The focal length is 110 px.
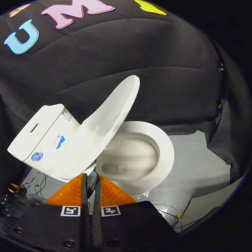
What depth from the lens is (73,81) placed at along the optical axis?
0.628 metres

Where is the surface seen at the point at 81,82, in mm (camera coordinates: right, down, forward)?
(-256, -319, 634)

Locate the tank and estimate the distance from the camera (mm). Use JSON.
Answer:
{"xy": [42, 135], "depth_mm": 380}

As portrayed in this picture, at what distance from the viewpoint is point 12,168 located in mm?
710

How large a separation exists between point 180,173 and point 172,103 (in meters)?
0.495

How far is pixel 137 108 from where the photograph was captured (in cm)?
77.5

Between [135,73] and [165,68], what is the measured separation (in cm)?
18.1

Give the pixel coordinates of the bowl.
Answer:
(130, 157)

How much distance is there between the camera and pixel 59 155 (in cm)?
44.5

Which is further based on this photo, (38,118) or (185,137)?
(185,137)

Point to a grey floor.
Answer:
[200, 157]

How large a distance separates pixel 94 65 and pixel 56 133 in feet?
1.531

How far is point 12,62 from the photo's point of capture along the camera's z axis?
40.6cm

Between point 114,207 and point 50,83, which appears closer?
point 114,207

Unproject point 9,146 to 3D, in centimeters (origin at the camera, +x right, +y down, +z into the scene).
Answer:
(-54.3, 11.5, 33.0)

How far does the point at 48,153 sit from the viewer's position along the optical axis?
0.391 meters

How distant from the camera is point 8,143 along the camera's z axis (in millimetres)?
699

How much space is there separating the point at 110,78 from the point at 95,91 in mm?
153

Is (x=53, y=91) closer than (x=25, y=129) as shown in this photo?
No

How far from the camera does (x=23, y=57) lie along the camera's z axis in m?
0.413
